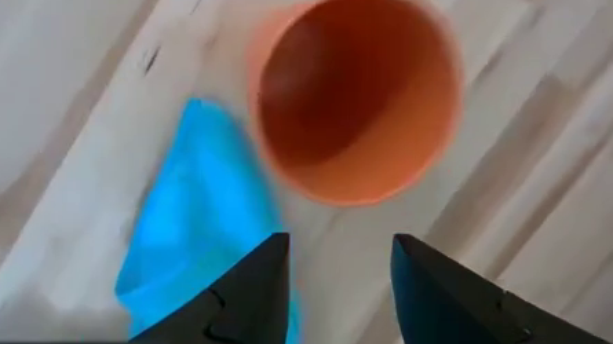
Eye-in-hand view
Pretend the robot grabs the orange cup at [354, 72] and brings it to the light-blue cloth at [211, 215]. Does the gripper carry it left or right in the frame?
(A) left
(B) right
A
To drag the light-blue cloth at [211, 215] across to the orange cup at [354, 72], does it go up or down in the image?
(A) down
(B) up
B
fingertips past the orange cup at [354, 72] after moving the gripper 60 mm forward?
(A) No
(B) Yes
A
